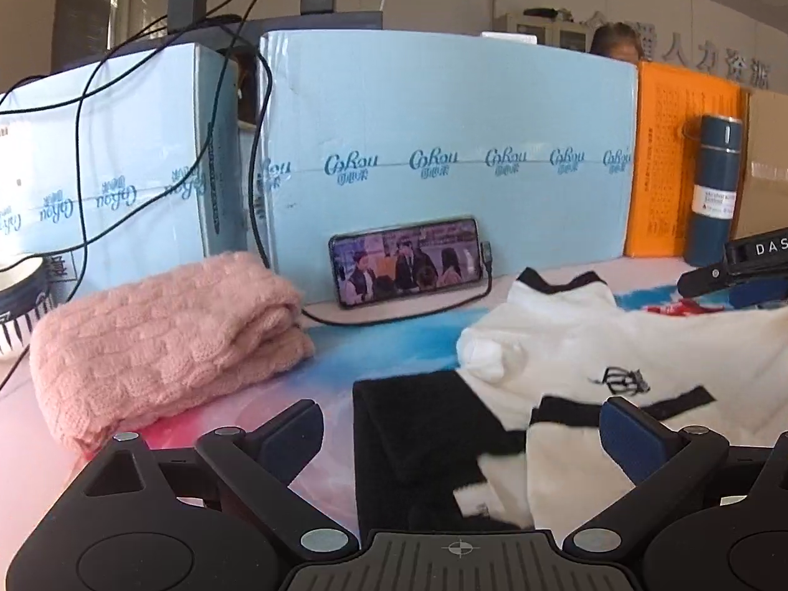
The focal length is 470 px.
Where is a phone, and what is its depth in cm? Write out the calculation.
Location: (424, 257)
Edges: (333, 273), (479, 252)
Span in pixels = sqrt((479 - 333)^2 + (273 - 252)^2) = 148 px
Physical span ≈ 16.4 cm
Depth = focal length * physical span / span in pixels = 470 * 16.4 / 148 = 52.1 cm
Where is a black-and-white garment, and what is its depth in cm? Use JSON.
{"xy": [493, 443], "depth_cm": 26.7}
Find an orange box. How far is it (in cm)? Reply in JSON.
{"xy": [673, 96], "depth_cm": 59.0}
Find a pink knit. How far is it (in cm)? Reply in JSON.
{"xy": [130, 355], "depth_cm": 25.4}
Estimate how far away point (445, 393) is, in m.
0.306
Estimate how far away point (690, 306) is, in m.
0.482
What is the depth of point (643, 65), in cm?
56.6
